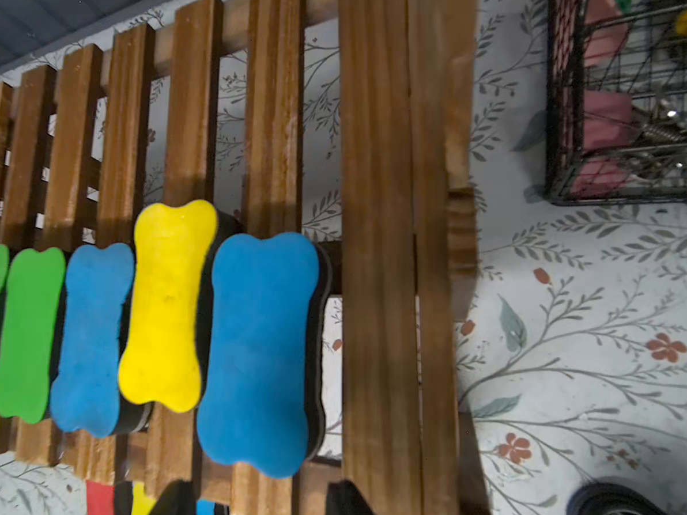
Compute the depth of pixel (525, 84) in camera coordinates. Answer: roughly 11.4 inches
For the log: distance between pixel (75, 258) and pixel (253, 109)? Answer: roughly 3.8 inches
Relative to pixel (361, 242), how far back does pixel (672, 407) sit? Answer: roughly 3.9 inches
camera to pixel (75, 258) distance pls Answer: roughly 5.8 inches
Let me know the depth of pixel (8, 184). Answer: roughly 7.7 inches
Pixel (396, 300) and pixel (253, 109): which one is nearer to the camera? Answer: pixel (396, 300)
